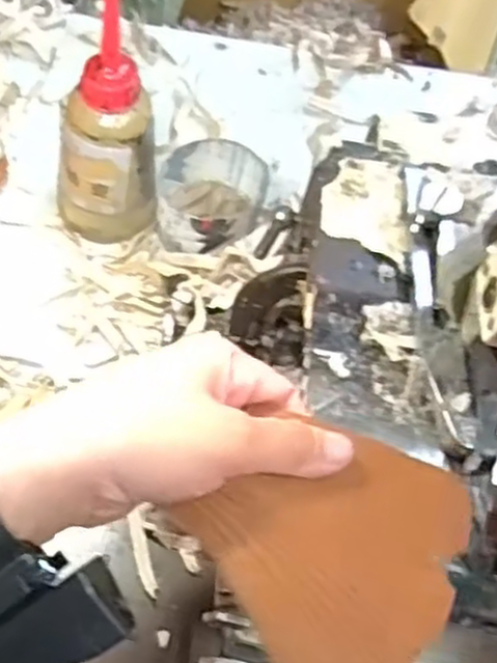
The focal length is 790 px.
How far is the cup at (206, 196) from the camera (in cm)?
52.0
